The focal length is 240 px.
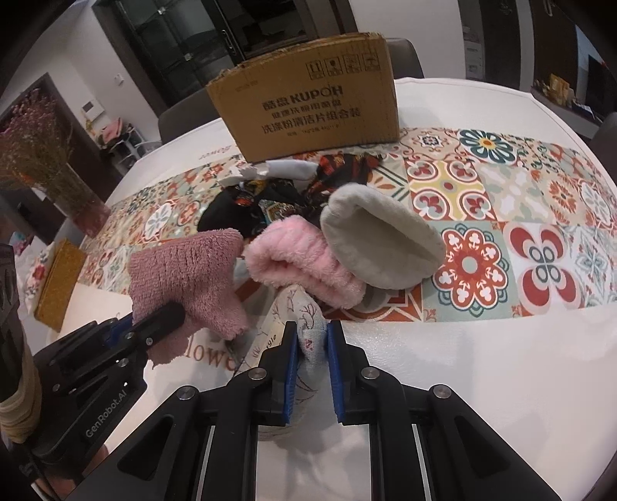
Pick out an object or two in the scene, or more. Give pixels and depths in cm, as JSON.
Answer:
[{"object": "beige pouch", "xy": [305, 320], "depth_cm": 11.8}, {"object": "pink fleece", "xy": [305, 262], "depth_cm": 15.2}]

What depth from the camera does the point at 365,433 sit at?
13.2 cm

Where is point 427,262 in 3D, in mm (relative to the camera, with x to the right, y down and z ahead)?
(80, -2, 152)

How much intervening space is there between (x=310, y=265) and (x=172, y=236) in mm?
269

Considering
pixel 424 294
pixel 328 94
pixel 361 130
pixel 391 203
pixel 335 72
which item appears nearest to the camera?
pixel 391 203

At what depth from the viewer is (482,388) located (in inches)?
4.74

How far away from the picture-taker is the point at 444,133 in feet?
0.870

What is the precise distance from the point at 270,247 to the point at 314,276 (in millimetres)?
34

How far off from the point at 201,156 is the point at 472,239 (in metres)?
0.524

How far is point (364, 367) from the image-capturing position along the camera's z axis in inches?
3.15

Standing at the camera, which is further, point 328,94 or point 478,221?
point 328,94

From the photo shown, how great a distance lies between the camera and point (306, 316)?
0.120 m

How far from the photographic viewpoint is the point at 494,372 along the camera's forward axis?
4.81 inches

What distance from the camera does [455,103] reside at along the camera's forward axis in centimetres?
30.9

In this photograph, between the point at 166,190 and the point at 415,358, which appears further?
the point at 166,190

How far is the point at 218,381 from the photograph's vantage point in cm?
18.1

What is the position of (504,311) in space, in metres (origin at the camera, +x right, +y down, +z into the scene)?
(0.152, 0.036, 0.140)

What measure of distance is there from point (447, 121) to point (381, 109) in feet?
0.474
